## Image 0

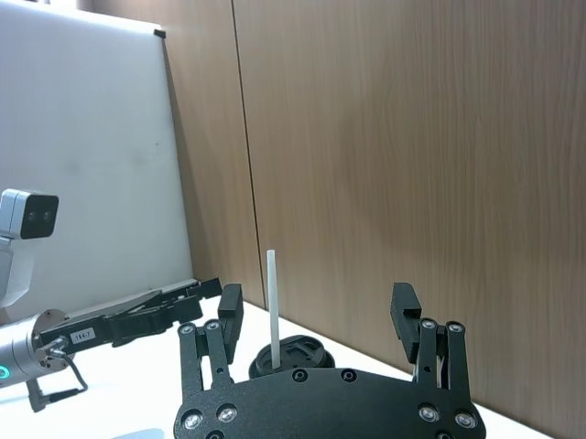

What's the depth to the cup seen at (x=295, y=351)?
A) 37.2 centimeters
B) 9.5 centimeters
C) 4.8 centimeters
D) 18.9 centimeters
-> A)
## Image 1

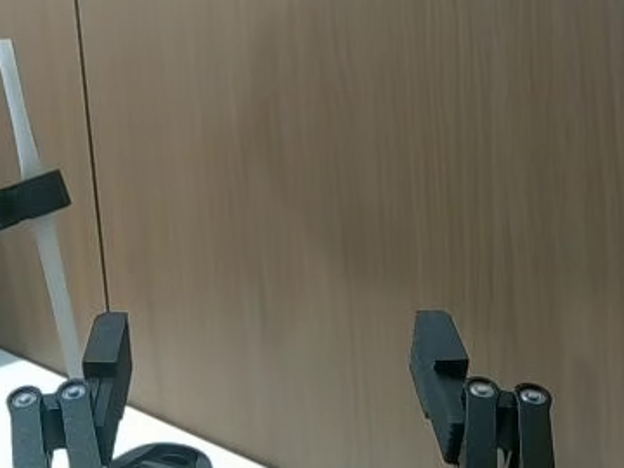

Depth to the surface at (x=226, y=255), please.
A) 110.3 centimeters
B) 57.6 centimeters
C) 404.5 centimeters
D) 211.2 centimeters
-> B)
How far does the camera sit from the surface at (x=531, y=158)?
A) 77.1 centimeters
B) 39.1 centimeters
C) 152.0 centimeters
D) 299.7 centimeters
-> B)
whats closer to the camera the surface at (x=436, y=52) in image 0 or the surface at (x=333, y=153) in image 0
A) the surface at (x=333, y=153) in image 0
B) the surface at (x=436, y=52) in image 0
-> B)
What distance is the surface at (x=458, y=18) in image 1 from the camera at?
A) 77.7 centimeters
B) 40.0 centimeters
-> B)
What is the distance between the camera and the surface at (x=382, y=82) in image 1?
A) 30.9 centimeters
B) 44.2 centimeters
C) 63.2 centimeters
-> B)
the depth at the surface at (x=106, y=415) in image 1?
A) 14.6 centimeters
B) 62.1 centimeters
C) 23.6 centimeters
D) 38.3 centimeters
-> A)
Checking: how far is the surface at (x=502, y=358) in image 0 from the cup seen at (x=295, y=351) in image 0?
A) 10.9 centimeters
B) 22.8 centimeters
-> B)
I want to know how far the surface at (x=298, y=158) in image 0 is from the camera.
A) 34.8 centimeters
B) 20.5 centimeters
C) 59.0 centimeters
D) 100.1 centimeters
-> C)
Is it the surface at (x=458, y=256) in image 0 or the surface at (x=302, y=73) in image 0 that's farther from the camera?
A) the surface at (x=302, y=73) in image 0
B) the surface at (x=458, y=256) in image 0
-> A)
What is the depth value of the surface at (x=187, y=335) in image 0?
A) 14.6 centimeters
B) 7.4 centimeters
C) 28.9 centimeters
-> A)
